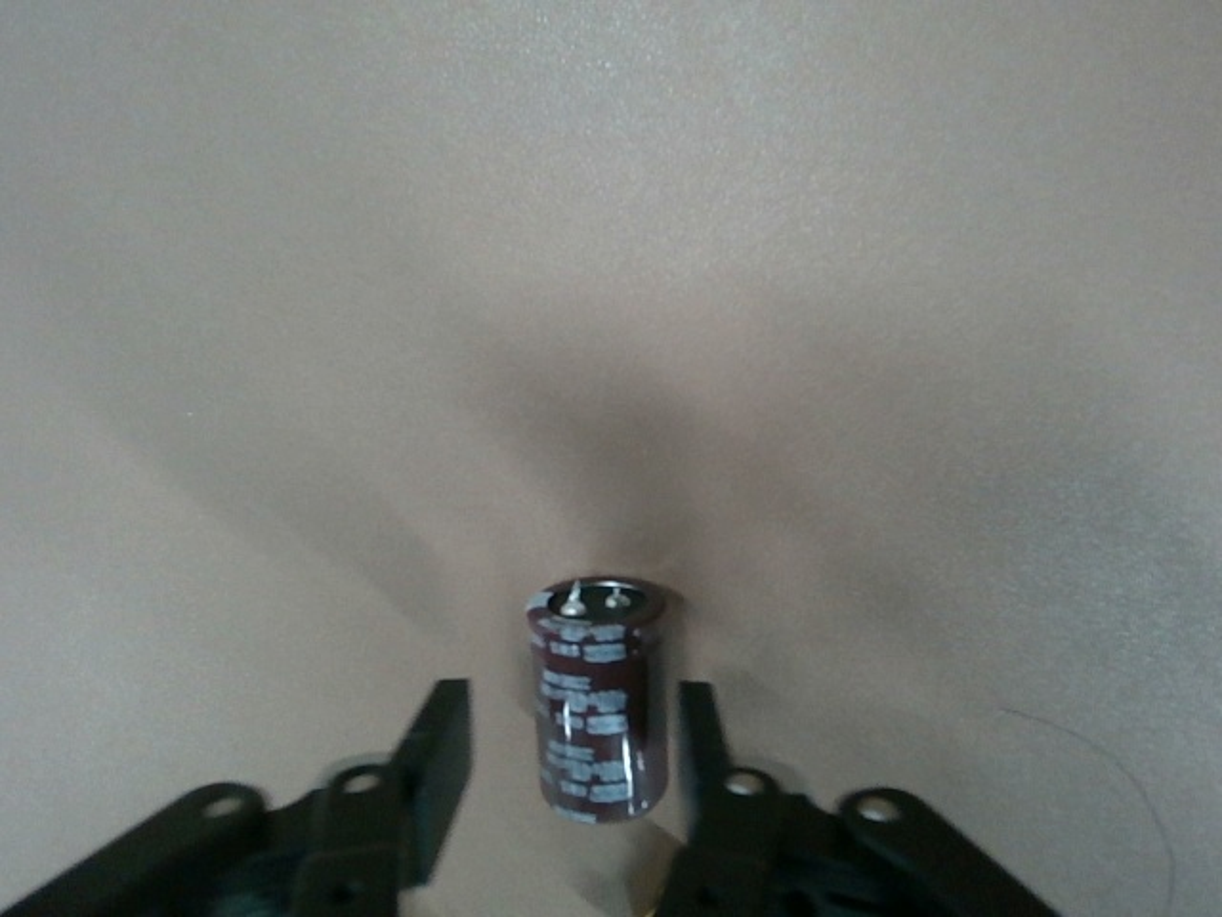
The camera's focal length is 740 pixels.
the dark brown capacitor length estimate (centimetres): 5.1
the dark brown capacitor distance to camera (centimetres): 14.9
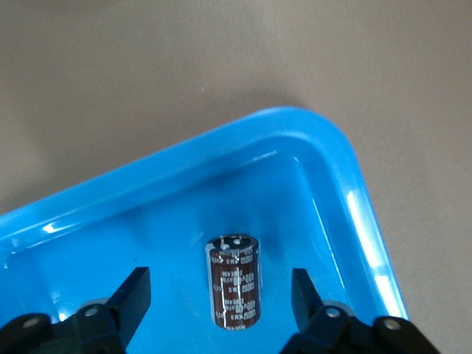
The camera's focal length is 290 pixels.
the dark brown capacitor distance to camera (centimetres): 15.2
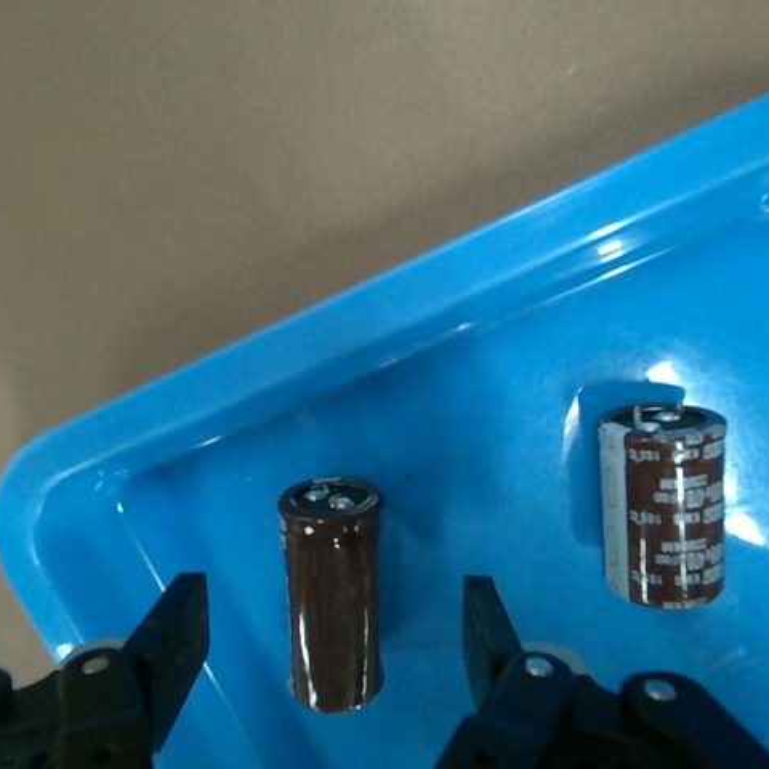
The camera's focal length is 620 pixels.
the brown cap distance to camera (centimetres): 16.8
